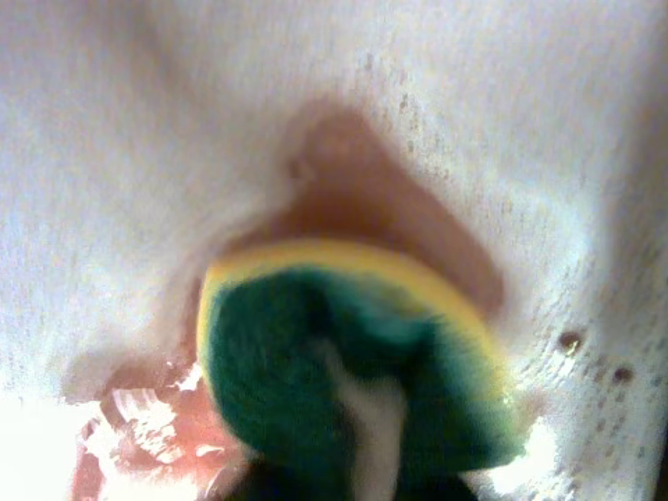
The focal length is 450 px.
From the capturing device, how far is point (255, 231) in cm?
8.9

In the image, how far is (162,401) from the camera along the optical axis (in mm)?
97

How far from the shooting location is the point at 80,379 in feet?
0.33

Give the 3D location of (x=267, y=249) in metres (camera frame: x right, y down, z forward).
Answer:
(-0.012, 0.000, 0.086)

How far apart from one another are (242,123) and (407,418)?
0.07 meters

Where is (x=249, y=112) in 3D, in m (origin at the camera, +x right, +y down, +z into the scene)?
(-0.017, -0.028, 0.092)

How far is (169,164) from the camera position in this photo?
9.5 centimetres

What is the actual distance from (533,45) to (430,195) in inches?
1.44

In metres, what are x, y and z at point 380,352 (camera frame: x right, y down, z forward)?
(0.009, 0.019, 0.085)

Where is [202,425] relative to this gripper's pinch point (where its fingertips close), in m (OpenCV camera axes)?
(-0.031, 0.002, 0.000)

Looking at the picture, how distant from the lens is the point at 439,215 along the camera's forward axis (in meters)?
0.09

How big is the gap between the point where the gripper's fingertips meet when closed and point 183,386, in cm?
3.6

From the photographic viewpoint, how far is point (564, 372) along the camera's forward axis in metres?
0.10

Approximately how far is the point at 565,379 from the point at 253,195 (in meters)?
0.08

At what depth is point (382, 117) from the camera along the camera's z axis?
90 mm

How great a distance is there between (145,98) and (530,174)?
0.08 metres

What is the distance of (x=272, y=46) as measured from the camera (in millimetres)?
90

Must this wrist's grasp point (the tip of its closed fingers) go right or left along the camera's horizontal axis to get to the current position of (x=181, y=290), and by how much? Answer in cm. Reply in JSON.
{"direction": "left", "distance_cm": 3.5}

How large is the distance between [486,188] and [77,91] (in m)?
0.09

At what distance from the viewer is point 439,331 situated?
8.3 cm

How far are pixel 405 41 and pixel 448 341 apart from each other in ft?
0.19
